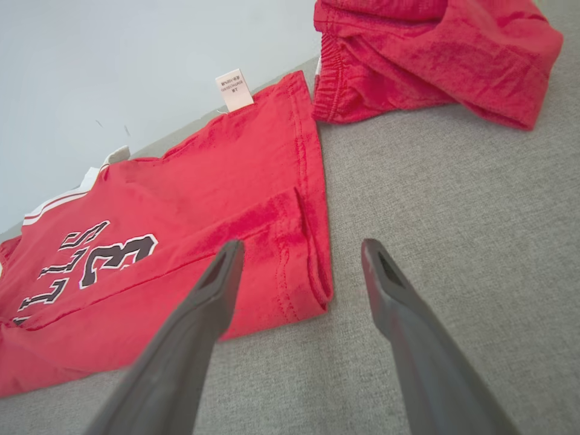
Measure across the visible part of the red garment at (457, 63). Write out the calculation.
Physical span ~ 13.8 cm
Opposite edges: (321, 62), (552, 65)
Apparent span = sqrt((552 - 321)**2 + (65 - 62)**2) = 231 px
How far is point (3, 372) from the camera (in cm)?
20.3
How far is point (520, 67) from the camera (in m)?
0.139
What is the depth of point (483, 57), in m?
0.143
